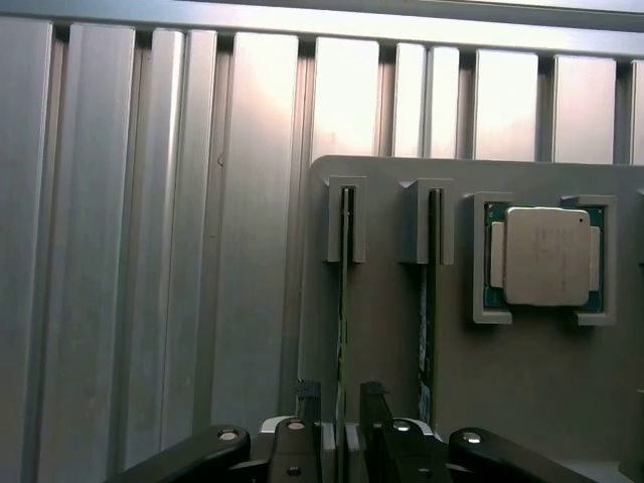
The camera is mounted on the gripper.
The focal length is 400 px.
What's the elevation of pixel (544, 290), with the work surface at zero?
Its height is 0.021 m.

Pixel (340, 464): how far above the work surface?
Its height is 0.024 m.

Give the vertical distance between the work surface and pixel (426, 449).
It's 0.091 m up.

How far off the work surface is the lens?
The camera is at 0.190 m.

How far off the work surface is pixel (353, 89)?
Its height is 0.000 m.

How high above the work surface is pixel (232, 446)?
It's 0.090 m up.

